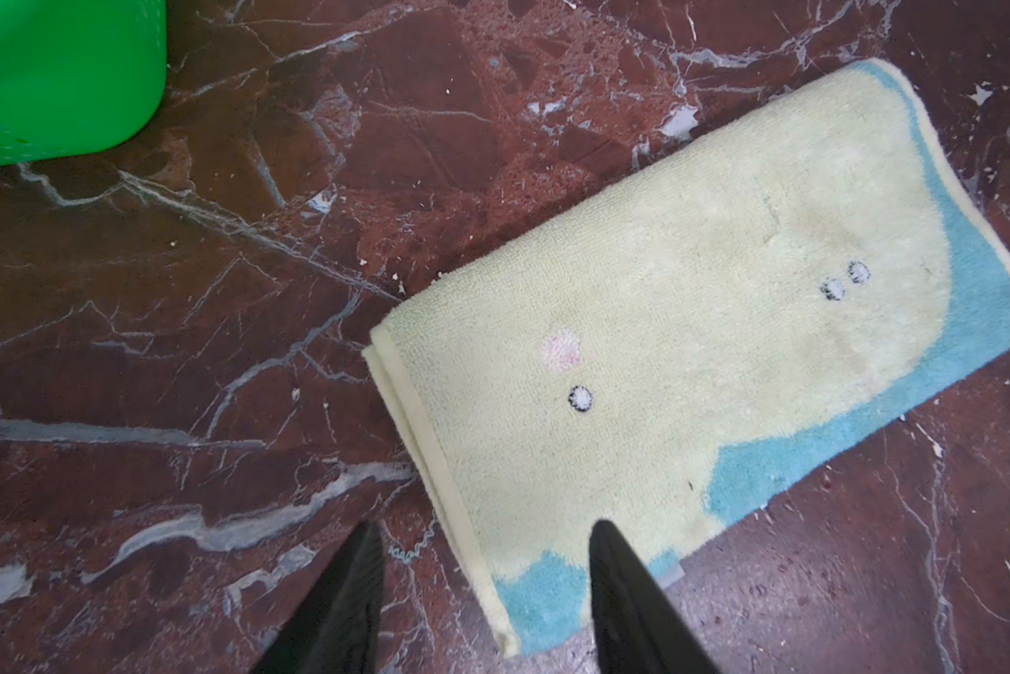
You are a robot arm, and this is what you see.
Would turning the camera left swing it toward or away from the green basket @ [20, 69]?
toward
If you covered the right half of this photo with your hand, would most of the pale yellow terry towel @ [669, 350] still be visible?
no
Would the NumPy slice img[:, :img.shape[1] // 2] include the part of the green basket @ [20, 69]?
yes
